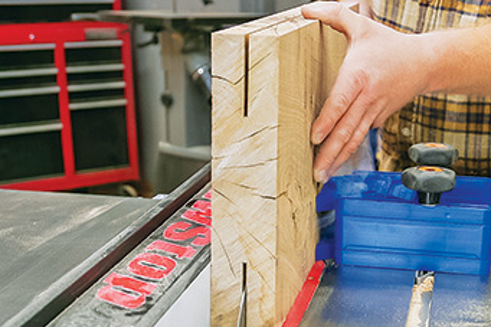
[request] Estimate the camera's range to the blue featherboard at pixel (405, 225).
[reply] Around 1.25 metres
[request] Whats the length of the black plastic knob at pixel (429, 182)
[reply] Around 0.06 metres
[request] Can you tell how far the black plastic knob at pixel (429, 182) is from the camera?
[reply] Around 1.23 metres
